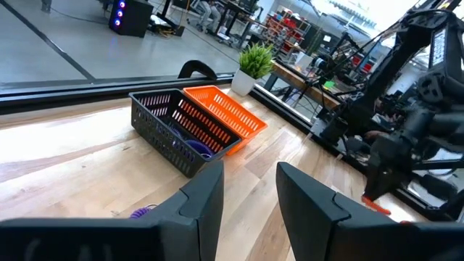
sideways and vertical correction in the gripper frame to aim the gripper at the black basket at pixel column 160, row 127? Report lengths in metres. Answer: Shift 0.111 m left and 0.047 m down.
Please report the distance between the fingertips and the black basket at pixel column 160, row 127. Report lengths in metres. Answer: 0.240 m from the fingertips.
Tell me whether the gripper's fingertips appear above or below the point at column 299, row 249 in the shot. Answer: The gripper's fingertips appear above the point at column 299, row 249 in the shot.
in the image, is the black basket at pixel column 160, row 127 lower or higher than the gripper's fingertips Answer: In the image, the black basket at pixel column 160, row 127 appears higher than the gripper's fingertips.
